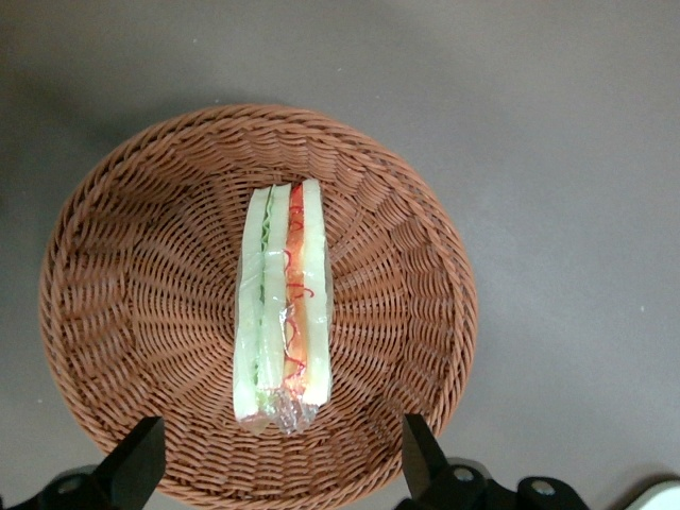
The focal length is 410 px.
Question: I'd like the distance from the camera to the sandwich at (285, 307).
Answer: 221 millimetres

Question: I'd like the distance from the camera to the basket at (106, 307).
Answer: 303 millimetres

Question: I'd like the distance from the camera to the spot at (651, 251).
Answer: 323 millimetres

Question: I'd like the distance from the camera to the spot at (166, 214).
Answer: 300 millimetres

